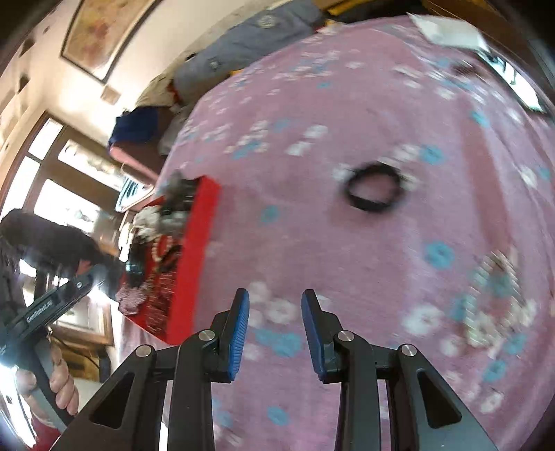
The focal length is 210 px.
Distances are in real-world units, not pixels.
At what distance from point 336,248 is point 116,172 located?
401.0 centimetres

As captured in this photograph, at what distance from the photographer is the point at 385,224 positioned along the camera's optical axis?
0.527ft

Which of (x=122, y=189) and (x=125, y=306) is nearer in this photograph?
(x=125, y=306)

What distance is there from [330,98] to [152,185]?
79.28 inches

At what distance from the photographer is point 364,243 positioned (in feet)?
0.55

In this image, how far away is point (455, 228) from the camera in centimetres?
12.3

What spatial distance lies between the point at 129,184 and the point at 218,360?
307.5 centimetres

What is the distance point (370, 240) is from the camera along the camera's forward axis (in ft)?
0.54

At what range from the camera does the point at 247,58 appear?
112.0 centimetres

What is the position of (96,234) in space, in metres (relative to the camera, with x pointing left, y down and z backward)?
(2.882, -0.076, -2.564)

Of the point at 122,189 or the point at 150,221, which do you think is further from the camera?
the point at 122,189

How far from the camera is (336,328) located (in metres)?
0.08

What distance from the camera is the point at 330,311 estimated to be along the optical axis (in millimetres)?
162

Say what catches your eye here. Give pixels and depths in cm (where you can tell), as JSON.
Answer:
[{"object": "pink flowered bedspread", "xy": [347, 250], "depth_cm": 17.3}, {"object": "black hair tie", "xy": [375, 189]}]

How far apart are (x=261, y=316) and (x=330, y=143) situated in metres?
0.20

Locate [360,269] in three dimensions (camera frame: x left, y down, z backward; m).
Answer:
(-0.069, 0.025, -0.161)

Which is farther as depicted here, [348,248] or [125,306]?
[125,306]

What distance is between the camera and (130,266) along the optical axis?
1.076ft
